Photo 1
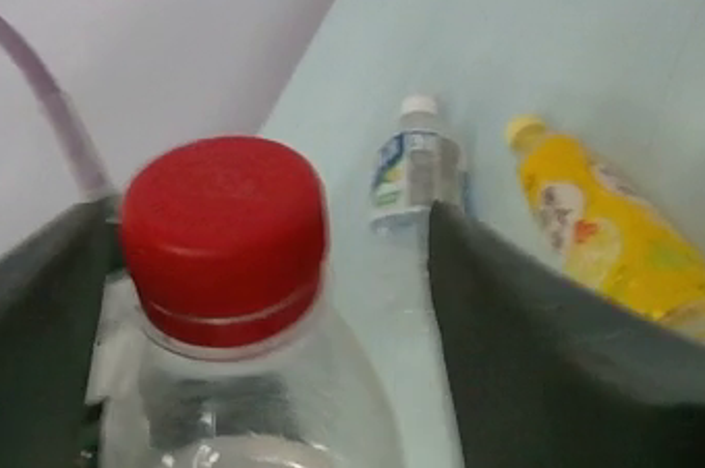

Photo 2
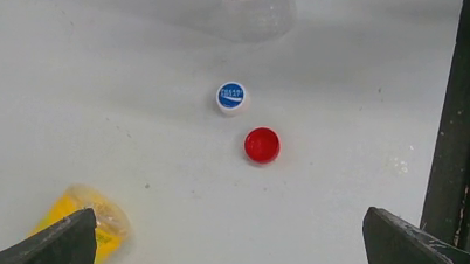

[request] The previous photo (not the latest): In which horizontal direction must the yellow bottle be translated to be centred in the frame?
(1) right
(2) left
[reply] 2
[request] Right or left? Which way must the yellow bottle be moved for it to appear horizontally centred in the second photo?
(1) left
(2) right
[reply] 2
